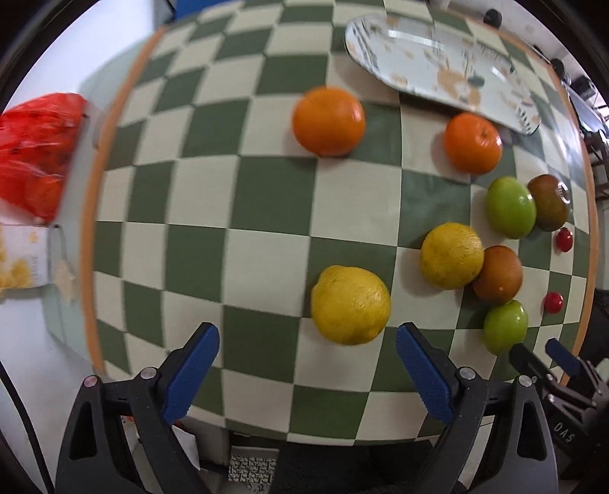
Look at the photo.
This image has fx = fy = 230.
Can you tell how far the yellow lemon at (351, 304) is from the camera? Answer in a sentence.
Along the camera's viewing axis, the yellow lemon at (351, 304) is 5.8 in out.
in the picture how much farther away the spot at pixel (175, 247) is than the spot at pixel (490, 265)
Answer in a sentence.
Taking the spot at pixel (490, 265) as the reference, the spot at pixel (175, 247) is farther away by 2.2 in.
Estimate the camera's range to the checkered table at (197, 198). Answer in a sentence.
The checkered table at (197, 198) appears at a camera distance of 8.1 in.
